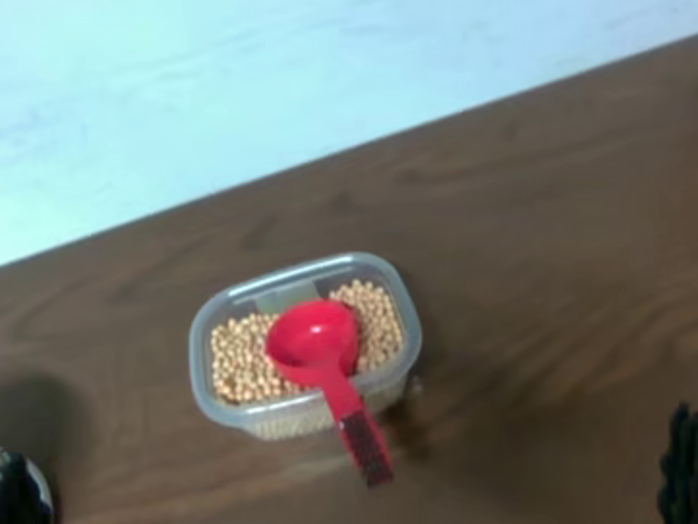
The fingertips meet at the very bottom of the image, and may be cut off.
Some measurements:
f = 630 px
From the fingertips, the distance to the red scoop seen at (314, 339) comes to 36.4 cm.
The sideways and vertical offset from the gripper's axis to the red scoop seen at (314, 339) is 1.5 cm left and 16.4 cm down.
